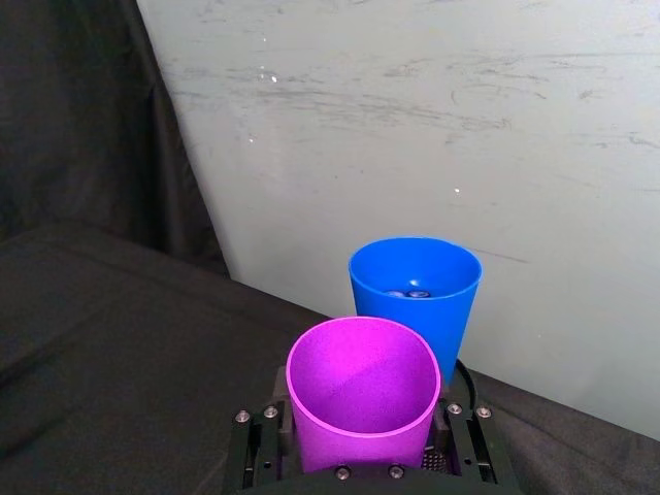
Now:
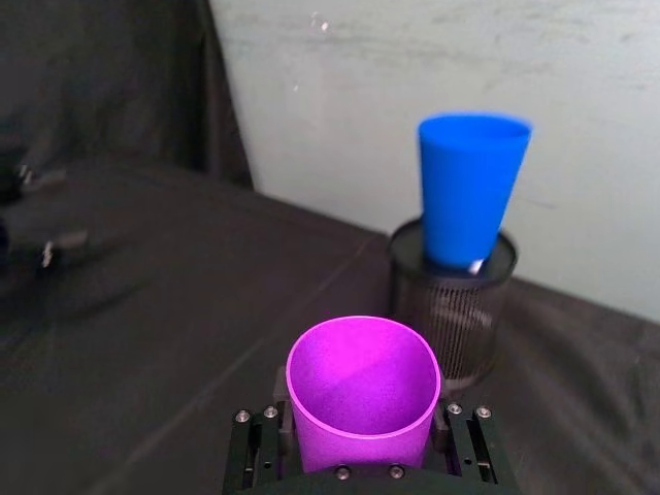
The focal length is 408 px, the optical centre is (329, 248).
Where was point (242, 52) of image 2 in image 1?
[194, 104]
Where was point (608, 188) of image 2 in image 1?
[581, 245]
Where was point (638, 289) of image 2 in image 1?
[622, 347]
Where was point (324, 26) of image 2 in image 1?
[273, 79]
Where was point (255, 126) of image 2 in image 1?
[213, 178]
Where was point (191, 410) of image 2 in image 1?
out of view
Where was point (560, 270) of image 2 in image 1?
[539, 327]
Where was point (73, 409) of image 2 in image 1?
out of view
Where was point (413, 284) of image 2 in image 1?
hidden
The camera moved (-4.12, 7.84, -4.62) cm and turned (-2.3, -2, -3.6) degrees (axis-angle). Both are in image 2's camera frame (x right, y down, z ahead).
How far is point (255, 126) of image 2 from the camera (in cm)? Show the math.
In image 1: (213, 178)
Lens distortion: small
Without the rotation = (213, 178) rotated by (2.3, 2, 3.6) degrees = (232, 155)
Shift in y = 155 − 126 = 29 px
Pixels from centre = 155 − 248 = -93 px
Depth = (focal length × move down − pixels from centre × move ahead) / shift = (408 × 7.84 − (-93) × (-4.62)) / 29 = (3198.72 − 429.66) / 29 = 2769.06 / 29 = 95.5 cm
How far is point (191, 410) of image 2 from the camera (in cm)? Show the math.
In image 1: out of view, so can't triangulate
Estimated depth ≈ 28.9 cm
